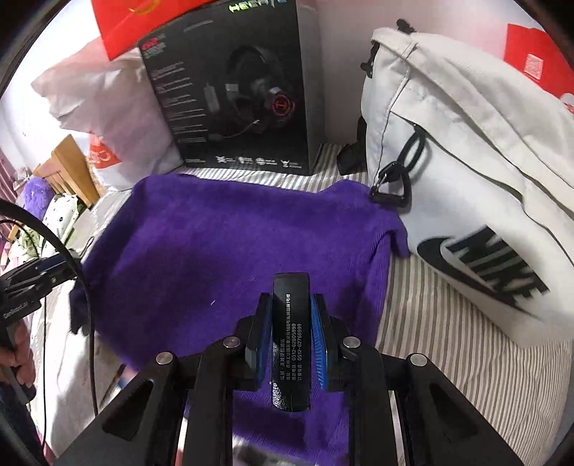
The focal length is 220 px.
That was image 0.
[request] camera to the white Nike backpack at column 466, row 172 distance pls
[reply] It's 10.7 centimetres away.
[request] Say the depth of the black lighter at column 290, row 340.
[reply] It's about 10.6 centimetres away.
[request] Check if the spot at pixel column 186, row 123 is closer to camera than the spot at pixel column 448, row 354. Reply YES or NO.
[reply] NO
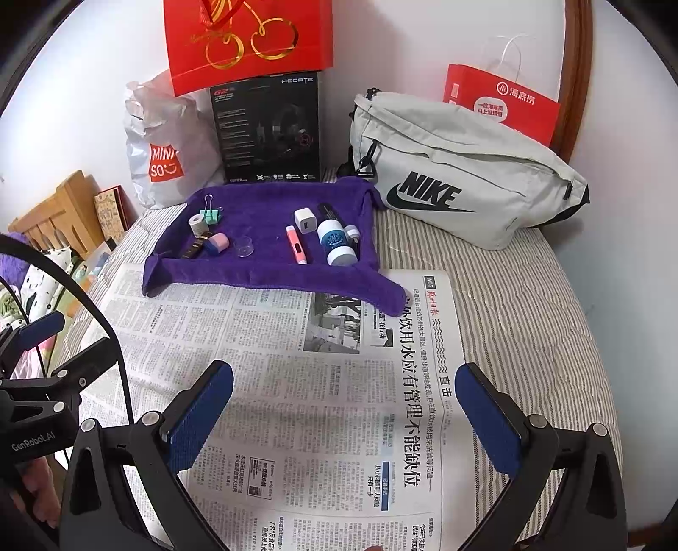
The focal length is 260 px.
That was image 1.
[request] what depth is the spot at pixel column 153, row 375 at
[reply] It's 23.3 centimetres away.
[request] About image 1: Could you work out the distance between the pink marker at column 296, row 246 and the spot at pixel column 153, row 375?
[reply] approx 25.1 centimetres
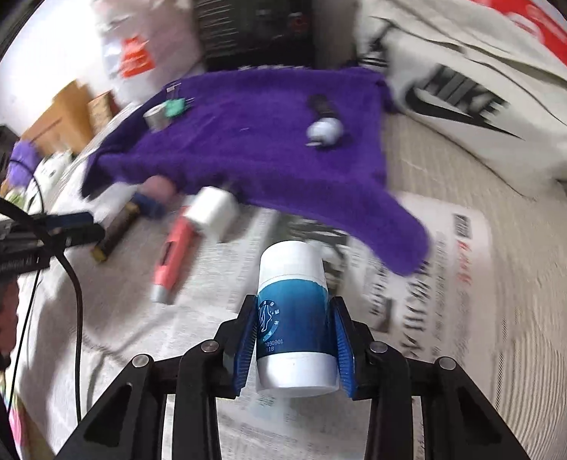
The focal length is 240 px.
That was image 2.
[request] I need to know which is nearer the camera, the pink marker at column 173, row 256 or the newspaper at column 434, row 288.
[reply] The closer one is the newspaper.
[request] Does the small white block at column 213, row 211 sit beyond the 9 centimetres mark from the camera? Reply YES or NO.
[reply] YES
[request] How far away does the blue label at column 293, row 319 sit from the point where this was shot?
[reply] Maybe 8.7 centimetres.
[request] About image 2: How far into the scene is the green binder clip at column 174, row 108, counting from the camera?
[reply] Roughly 28.3 centimetres.
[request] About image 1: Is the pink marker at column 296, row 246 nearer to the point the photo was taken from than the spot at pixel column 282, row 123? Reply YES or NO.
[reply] YES
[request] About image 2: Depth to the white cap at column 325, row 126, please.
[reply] It's about 19.3 centimetres away.
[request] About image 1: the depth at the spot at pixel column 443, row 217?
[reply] It's 37.6 centimetres away.
